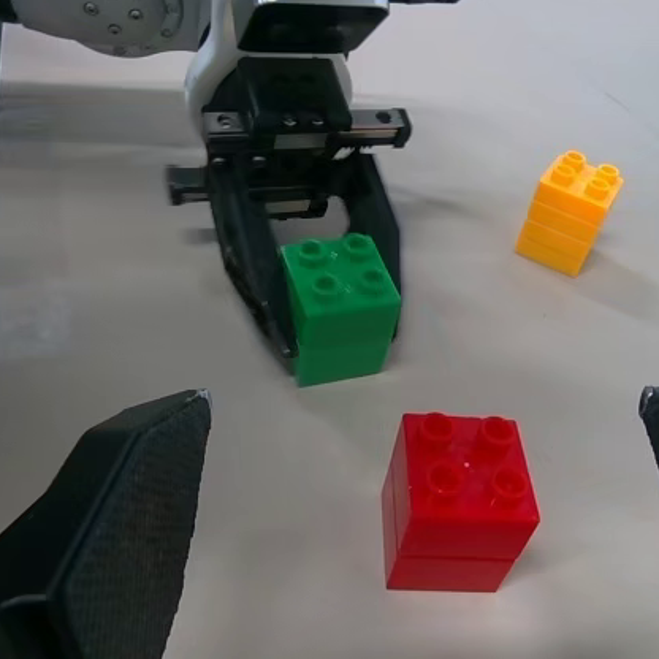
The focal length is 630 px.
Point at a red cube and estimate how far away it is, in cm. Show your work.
Pixel: (457, 499)
Opposite edges: (460, 417), (460, 591)
Apparent size = 591 - 417 = 174 px
Physical size ≈ 4.4 cm
Distance = focal length · physical size / apparent size = 630 · 4.4 / 174 = 15.9 cm
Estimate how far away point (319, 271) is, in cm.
19.5
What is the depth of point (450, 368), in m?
0.216
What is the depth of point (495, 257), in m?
0.269
